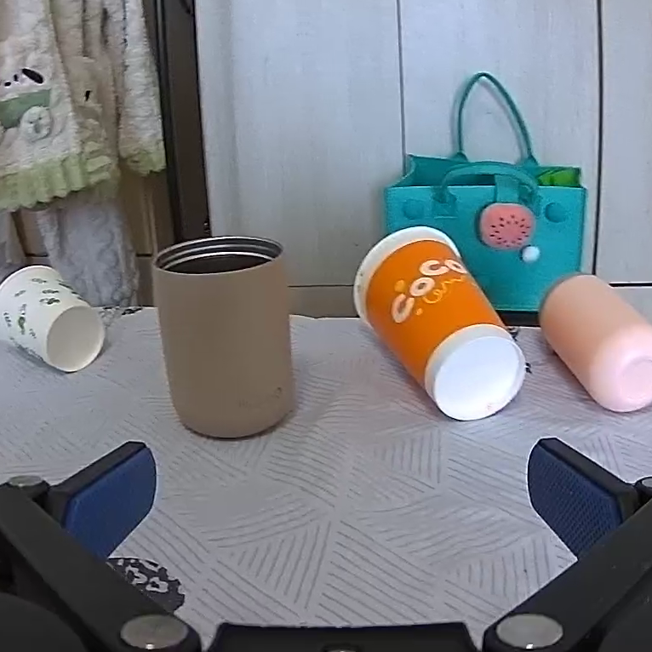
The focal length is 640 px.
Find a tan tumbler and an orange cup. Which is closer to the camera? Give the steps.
Tan tumbler: at (220, 294), depth ~ 32.1 cm
Orange cup: at (419, 298), depth ~ 39.4 cm
Comparison: 32.1 < 39.4
Answer: tan tumbler
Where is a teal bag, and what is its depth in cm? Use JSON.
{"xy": [513, 221], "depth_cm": 86.1}
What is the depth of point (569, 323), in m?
0.398
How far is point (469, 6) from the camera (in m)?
0.959
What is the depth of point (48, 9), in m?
0.763
